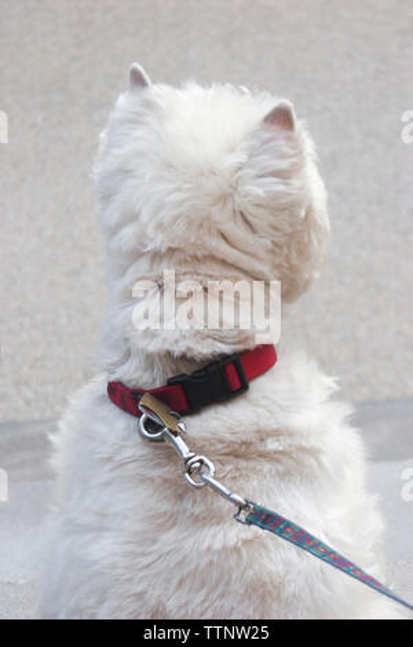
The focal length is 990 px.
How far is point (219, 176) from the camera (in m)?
0.725
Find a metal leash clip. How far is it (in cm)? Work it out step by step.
Position in the image: (192, 461)
Opposite edges: (139, 401), (245, 522)
Span in pixels = √((245 - 139)² + (522 - 401)²) = 161 px
Physical span ≈ 11.2 cm
Distance = focal length · physical span / span in pixels = 990 · 11.2 / 161 = 68.9 cm
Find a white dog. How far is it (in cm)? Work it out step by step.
Position in the image: (258, 437)
Opposite edges: (204, 90), (208, 614)
Span in pixels = √((208 - 204)² + (614 - 90)²) = 524 px
Physical span ≈ 38.2 cm
Distance = focal length · physical span / span in pixels = 990 · 38.2 / 524 = 72.2 cm
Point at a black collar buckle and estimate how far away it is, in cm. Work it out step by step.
Position in the image: (211, 383)
Opposite edges: (185, 393), (244, 372)
Span in pixels = √((244 - 185)² + (393 - 372)²) = 63 px
Physical span ≈ 4.5 cm
Distance = focal length · physical span / span in pixels = 990 · 4.5 / 63 = 70.7 cm
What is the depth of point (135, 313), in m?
0.730
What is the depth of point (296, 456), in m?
0.712
